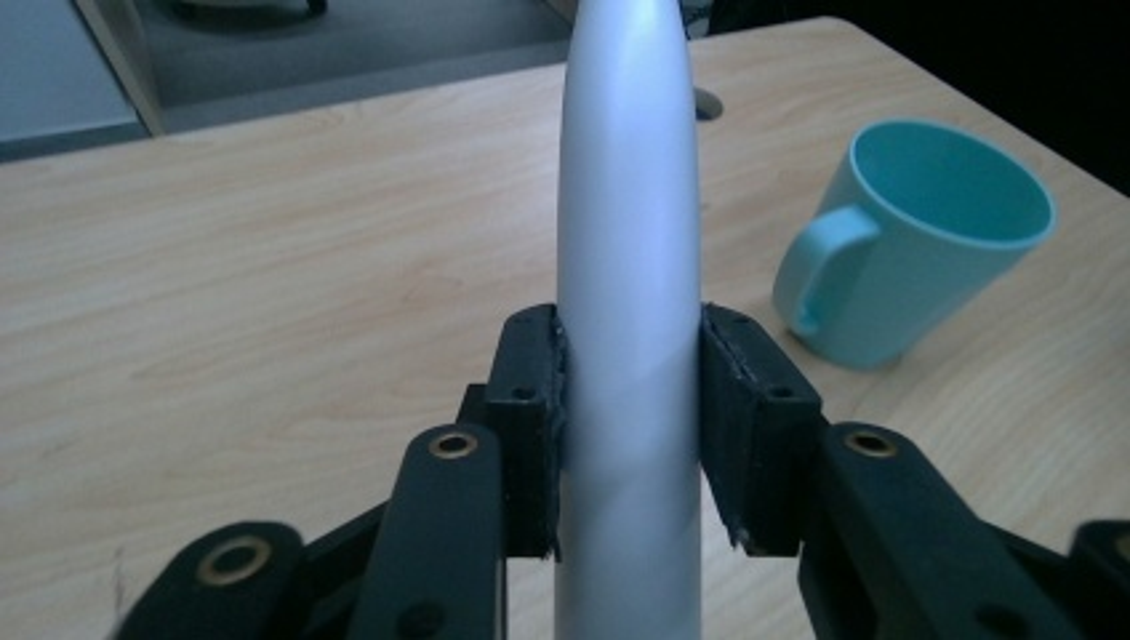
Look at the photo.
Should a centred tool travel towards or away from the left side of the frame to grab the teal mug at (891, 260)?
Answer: away from
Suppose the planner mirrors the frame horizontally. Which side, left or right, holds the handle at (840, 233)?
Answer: left
